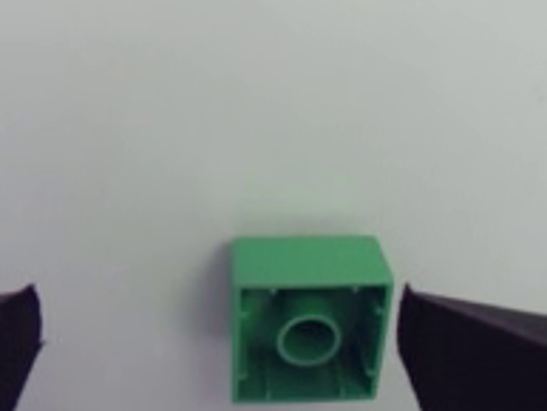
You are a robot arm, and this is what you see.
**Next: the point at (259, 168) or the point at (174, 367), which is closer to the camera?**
point at (259, 168)

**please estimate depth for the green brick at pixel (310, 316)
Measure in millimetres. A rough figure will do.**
128

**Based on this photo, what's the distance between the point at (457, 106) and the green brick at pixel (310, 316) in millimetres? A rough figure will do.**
55

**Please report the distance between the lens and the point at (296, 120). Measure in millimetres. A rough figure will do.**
134

